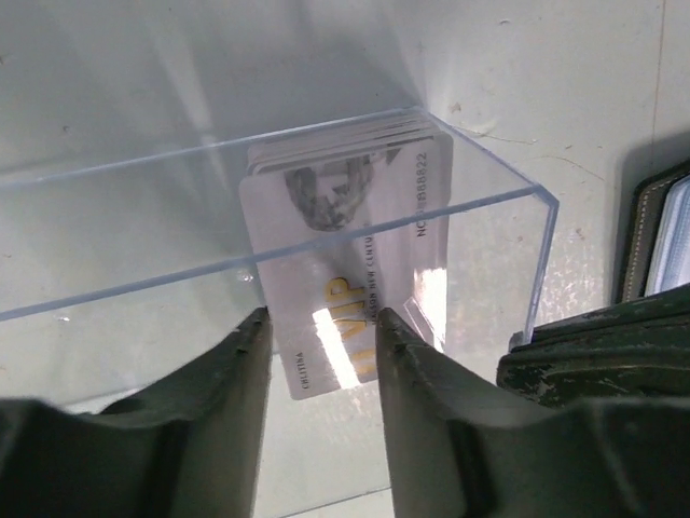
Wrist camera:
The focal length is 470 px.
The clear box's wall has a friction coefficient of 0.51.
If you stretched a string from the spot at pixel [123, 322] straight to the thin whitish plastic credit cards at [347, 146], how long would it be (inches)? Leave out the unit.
3.9
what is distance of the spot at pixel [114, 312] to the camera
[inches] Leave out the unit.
6.0
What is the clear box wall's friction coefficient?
The clear box wall's friction coefficient is 0.51.
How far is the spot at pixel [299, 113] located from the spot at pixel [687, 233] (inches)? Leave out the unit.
6.5
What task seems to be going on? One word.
Grasping
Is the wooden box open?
The box isn't wooden; it's clear, see-through plastic.
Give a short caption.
Gripper reaching for stacked plastic cards
